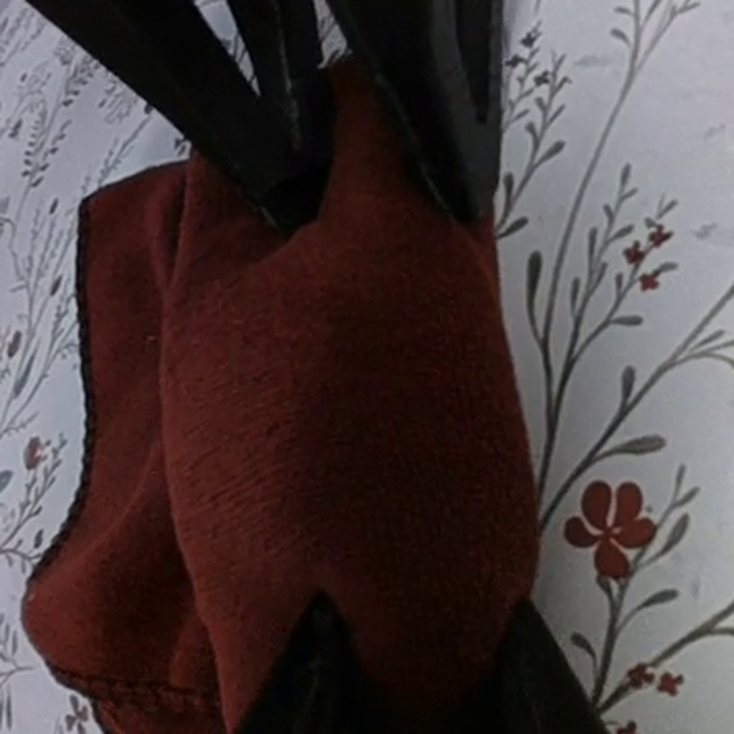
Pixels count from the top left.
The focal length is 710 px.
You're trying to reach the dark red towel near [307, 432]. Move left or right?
left
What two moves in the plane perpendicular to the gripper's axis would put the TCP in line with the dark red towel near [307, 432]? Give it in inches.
left by 0.6 inches, then up by 1.1 inches
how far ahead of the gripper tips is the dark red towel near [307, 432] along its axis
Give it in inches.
about 0.4 inches
